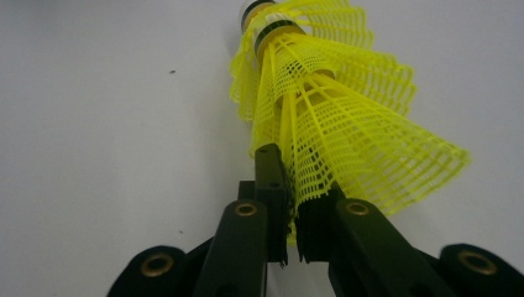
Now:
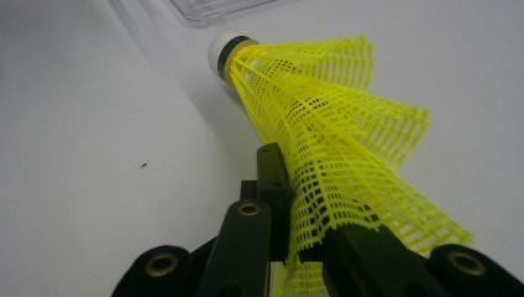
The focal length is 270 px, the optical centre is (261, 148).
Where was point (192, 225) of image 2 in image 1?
[204, 124]
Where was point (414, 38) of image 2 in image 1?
[469, 21]
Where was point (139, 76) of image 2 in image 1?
out of view
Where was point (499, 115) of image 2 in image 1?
out of view
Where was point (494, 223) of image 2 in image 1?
[502, 197]
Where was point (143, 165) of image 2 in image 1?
[175, 68]
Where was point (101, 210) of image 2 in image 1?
[131, 94]
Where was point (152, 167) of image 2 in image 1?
[182, 72]
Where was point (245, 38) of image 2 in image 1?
out of view
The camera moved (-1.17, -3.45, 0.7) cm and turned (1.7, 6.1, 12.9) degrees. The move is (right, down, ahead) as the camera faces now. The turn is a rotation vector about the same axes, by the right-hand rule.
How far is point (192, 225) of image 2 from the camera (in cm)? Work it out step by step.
Match in image 1: (204, 124)
Lens distortion: small
Corrected for the turn = (204, 124) rotated by (-1.7, -6.1, -12.9) degrees = (170, 148)
Parallax in y = 148 - 225 = -77 px
Pixels from centre = 148 - 148 = 0 px
Depth = (focal length · move down - pixels from centre · move ahead) / parallax = (270 · (-3.45) - 0 · 0.7) / (-77) = (-931.5 - 0) / (-77) = -931.5 / (-77) = 12.1 cm
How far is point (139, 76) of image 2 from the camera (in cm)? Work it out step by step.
Match in image 1: out of view, so can't triangulate
Depth ≈ 16.9 cm
